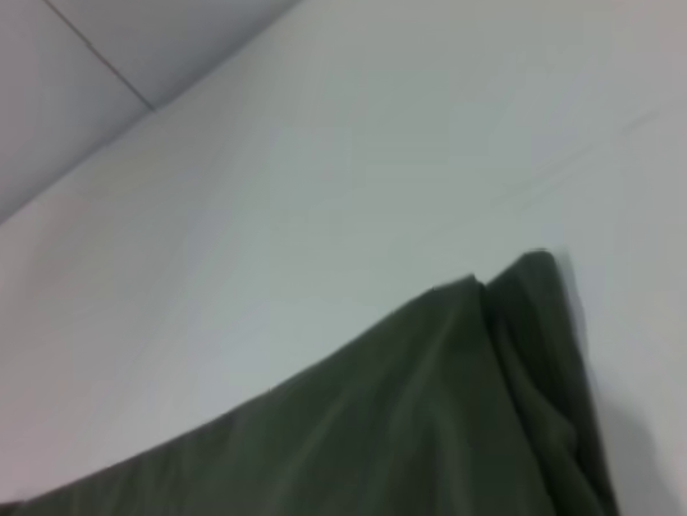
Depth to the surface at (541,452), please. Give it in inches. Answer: Approx. 11.2 inches
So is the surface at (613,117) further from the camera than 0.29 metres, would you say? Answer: Yes
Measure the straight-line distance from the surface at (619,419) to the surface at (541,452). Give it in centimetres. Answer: Approx. 3.0 centimetres
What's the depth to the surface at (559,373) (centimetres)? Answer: Approx. 30.5 centimetres
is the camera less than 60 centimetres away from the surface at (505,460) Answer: Yes
